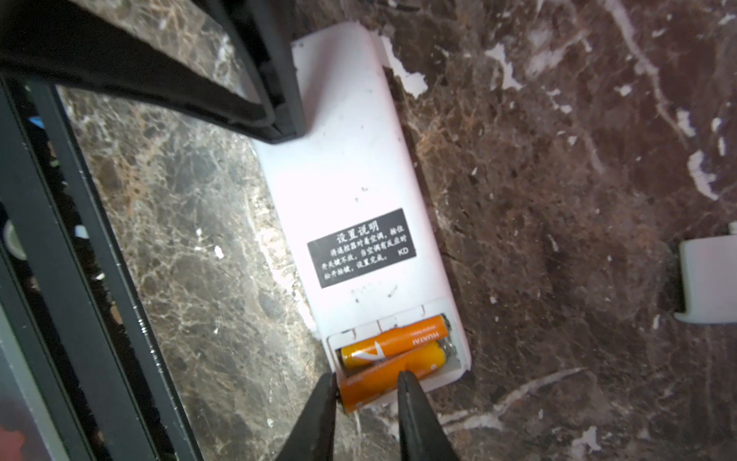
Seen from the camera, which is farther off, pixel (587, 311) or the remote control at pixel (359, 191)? Probably pixel (587, 311).
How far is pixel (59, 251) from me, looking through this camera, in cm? That's 11.4 cm.
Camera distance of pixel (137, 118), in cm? Roughly 10.9 cm from the viewpoint.
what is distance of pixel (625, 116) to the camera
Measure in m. It's about 0.106 m away.
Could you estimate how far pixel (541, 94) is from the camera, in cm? It's 10.6 cm away.
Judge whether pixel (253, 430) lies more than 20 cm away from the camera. no
